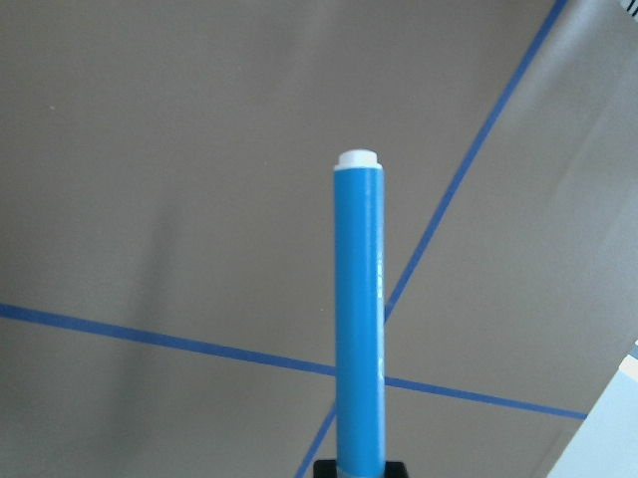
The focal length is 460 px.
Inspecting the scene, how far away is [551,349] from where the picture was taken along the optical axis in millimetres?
553

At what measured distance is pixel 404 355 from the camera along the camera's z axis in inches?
18.22

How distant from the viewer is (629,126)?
0.463 meters

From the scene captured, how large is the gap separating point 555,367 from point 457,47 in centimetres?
42.0

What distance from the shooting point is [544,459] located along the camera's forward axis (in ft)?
2.121

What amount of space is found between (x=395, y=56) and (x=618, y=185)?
1.022ft

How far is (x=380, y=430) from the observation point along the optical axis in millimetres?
131

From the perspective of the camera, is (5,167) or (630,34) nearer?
(5,167)

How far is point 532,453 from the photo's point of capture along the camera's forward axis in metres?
0.629

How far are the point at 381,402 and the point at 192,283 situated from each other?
0.244 metres

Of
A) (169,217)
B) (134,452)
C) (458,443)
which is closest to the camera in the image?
(169,217)

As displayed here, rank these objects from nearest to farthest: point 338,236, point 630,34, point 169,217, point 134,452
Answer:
1. point 338,236
2. point 169,217
3. point 134,452
4. point 630,34

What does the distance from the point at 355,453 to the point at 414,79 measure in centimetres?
29.7

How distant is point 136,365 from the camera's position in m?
0.355

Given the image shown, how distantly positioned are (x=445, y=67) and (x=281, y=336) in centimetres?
25.8

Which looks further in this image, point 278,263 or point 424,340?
point 424,340

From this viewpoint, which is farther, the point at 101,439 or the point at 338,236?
the point at 101,439

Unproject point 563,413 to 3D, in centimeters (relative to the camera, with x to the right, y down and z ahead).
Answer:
(33.0, 23.9, 61.9)

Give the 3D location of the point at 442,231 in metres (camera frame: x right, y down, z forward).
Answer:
(0.113, -0.005, 0.421)

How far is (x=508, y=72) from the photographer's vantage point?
15.15 inches

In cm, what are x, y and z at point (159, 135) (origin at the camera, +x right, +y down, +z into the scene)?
(-10.4, -6.6, 30.0)

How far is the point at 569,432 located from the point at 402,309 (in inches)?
15.71

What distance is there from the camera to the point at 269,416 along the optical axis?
42.6 centimetres
